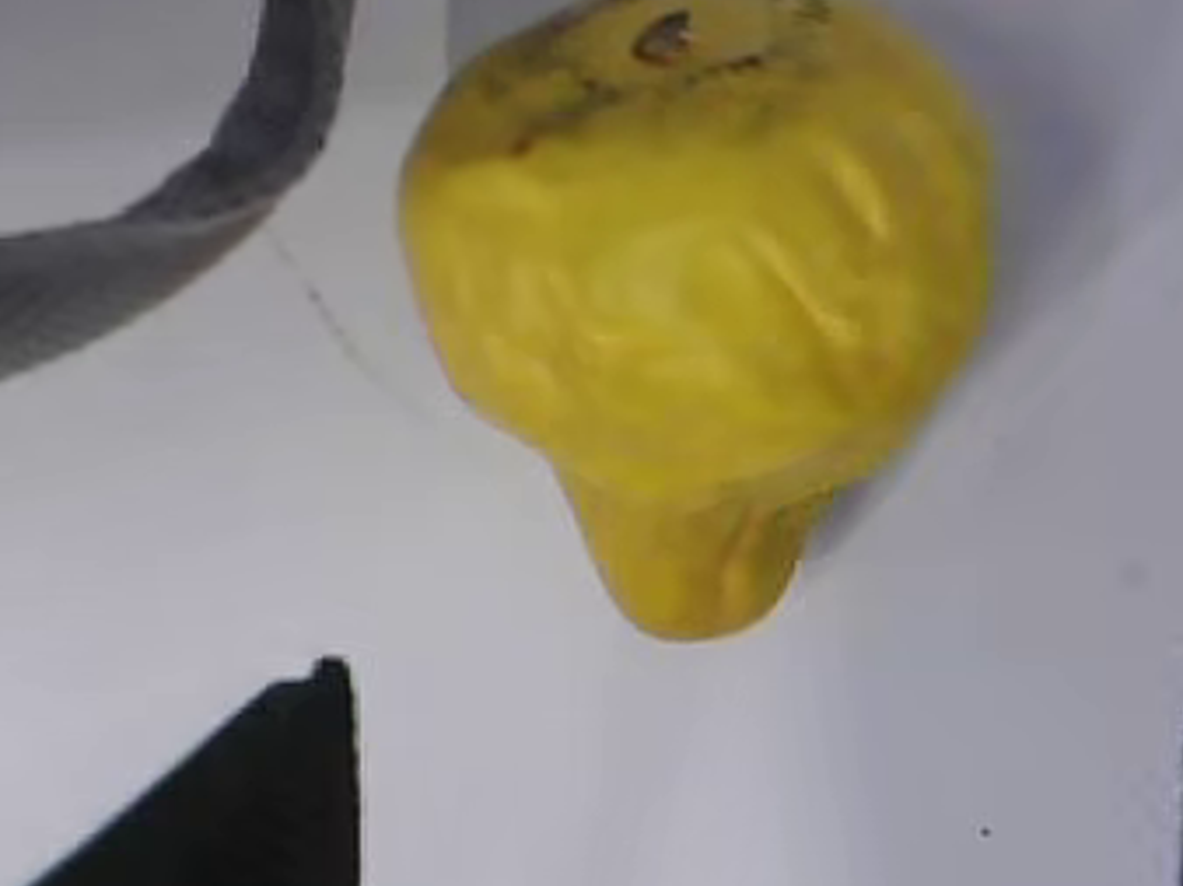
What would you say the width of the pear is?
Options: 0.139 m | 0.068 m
0.068 m
